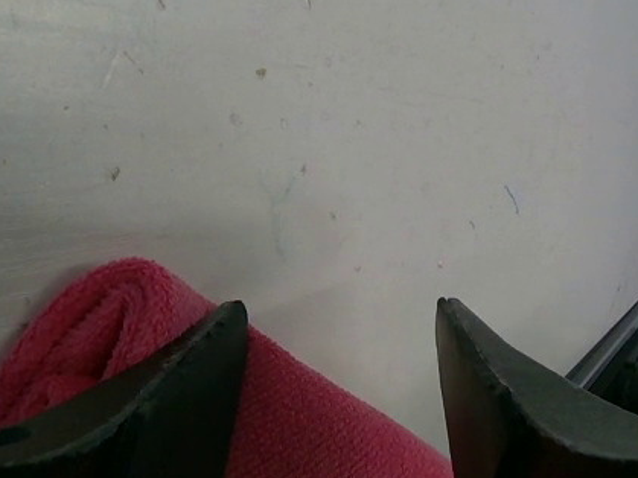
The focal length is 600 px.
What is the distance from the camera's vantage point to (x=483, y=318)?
0.938ft

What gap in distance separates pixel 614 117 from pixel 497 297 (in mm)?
221

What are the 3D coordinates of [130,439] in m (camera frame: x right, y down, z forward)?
(-0.024, 0.025, 0.079)

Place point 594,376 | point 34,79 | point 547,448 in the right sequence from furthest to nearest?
point 594,376 > point 34,79 > point 547,448

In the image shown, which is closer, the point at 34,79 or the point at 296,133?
the point at 34,79

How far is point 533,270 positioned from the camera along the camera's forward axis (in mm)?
331

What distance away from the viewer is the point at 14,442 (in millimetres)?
73

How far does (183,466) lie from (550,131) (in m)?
0.291

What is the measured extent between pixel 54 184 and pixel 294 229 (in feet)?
0.234

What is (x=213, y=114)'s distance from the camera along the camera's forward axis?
150 millimetres

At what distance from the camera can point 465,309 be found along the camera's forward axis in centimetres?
13.5

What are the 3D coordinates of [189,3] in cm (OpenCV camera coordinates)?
(-3.0, -5.6, 14.0)

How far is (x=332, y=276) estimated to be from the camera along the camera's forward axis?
194mm

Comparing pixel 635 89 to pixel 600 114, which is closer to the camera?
pixel 600 114

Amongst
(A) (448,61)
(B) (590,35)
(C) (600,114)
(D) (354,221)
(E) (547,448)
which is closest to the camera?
(E) (547,448)

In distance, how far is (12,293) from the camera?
0.120 metres

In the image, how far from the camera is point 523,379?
0.092 m

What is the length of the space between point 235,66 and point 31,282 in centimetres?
7.0

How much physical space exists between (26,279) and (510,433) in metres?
0.095

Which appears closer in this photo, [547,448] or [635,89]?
[547,448]

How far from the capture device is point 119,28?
0.422ft

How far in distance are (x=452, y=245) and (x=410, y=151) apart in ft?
0.177

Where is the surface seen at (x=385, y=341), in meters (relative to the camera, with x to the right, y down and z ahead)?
(0.025, 0.038, 0.221)
